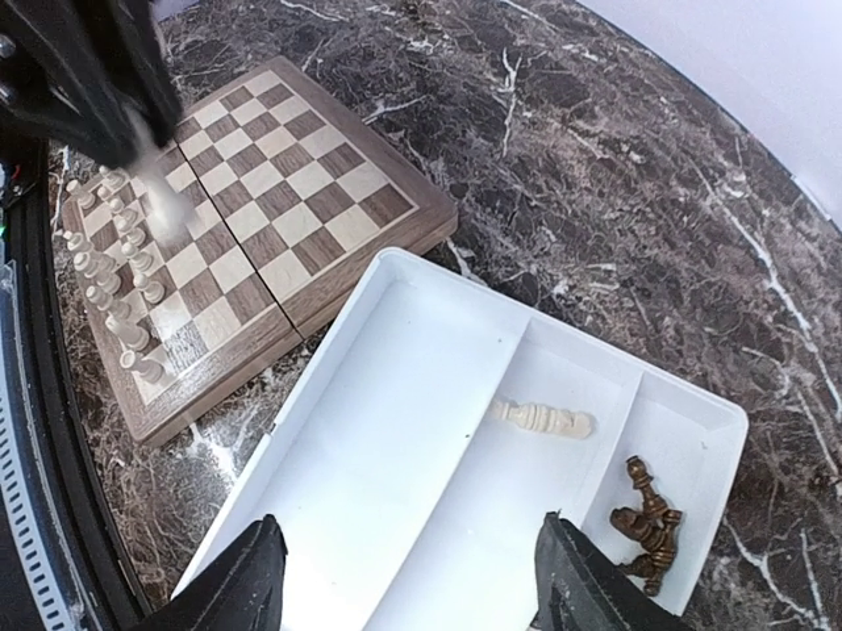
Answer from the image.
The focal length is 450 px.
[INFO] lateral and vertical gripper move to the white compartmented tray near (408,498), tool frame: Left by 0.1 cm; down by 12.8 cm
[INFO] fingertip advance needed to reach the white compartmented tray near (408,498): 12.7 cm
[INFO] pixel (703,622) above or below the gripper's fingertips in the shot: Below
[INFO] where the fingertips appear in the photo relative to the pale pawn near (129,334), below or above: Below
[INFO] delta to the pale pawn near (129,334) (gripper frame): Left by 19.6 cm; down by 4.2 cm; forward by 17.9 cm
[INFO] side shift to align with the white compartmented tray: Left by 0.1 cm
